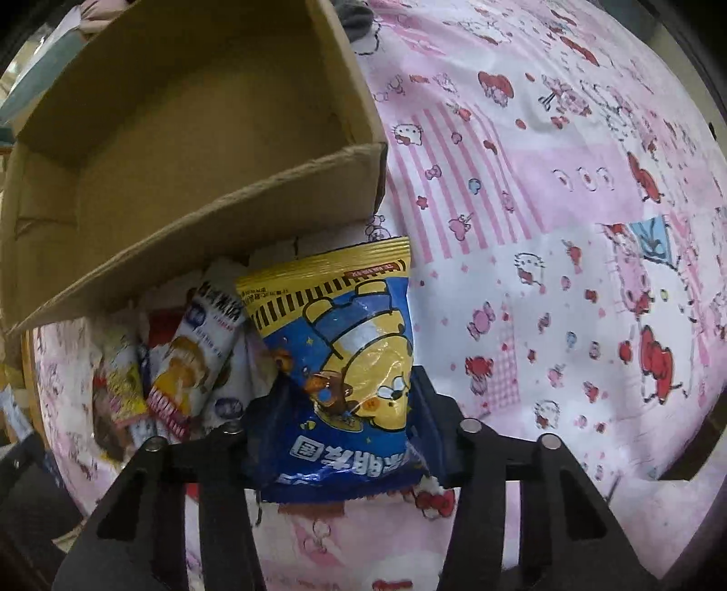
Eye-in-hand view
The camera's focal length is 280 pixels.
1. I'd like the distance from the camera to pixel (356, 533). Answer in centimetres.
11.9 cm
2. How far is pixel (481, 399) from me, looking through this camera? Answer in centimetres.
12.7 cm
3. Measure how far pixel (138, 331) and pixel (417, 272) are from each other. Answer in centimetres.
18.4 cm
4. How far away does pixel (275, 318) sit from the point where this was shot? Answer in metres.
0.105 m
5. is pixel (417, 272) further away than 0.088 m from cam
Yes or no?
yes
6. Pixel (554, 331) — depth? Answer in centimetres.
12.2 cm
